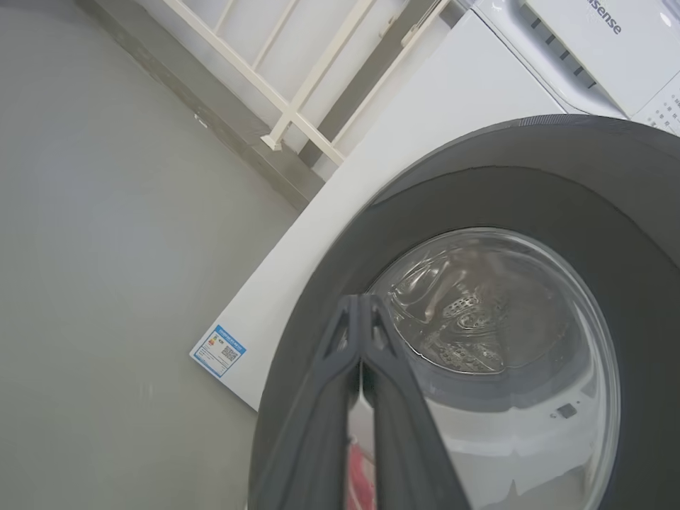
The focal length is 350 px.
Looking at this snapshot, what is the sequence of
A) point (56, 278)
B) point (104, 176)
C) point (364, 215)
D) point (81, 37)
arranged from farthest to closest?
1. point (81, 37)
2. point (104, 176)
3. point (56, 278)
4. point (364, 215)

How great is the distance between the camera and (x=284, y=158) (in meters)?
1.277

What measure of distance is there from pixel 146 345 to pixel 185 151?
2.155ft

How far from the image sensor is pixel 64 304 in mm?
604

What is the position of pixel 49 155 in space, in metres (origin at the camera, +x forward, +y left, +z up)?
(0.766, 0.639, 0.219)

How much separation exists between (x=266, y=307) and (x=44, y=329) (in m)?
0.358

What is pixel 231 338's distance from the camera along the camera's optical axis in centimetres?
60.8

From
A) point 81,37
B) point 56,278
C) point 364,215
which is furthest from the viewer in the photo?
point 81,37

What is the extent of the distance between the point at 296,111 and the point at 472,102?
0.980m

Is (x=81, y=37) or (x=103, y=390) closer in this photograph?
(x=103, y=390)

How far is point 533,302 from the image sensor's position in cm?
44.2

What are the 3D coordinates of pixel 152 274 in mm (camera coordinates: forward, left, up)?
(747, 395, -42)

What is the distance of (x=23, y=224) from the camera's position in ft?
2.095

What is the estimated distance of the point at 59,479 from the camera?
46.1cm

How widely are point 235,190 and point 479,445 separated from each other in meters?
0.945

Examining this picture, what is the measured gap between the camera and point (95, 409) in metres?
0.539

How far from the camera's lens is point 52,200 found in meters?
0.702

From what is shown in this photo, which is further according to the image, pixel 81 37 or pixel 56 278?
pixel 81 37

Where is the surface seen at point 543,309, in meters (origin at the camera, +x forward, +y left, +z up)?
(0.438, -0.269, -0.073)

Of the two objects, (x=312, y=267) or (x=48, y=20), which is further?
(x=48, y=20)

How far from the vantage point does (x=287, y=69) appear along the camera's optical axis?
124.5cm

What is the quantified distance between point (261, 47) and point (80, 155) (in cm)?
73.2

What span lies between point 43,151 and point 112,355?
19.94 inches
